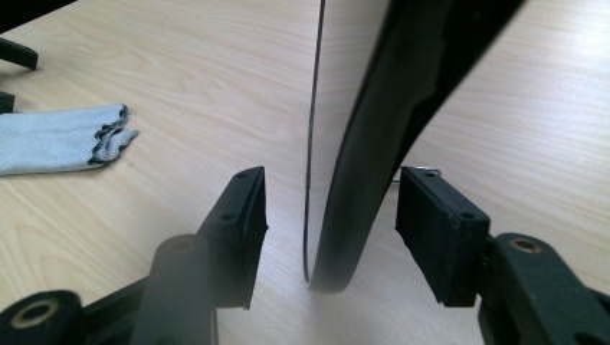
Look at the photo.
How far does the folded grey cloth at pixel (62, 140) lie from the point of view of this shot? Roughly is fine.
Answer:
approximately 26 cm
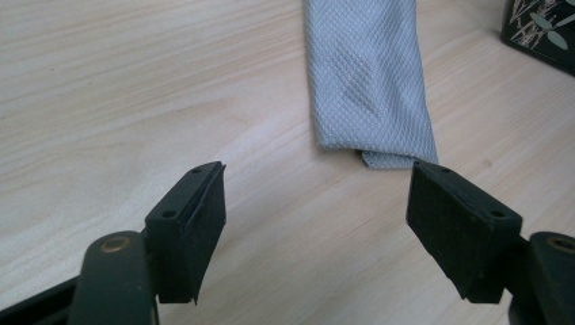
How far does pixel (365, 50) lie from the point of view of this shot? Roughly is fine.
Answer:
approximately 17 cm
